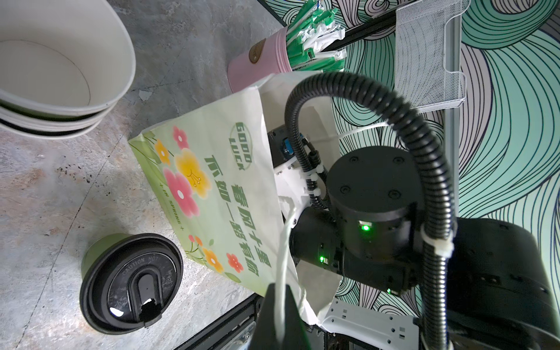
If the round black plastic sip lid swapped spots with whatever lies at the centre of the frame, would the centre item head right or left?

left

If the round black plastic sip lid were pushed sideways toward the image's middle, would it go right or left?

right

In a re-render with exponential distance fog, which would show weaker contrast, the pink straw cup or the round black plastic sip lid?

the pink straw cup

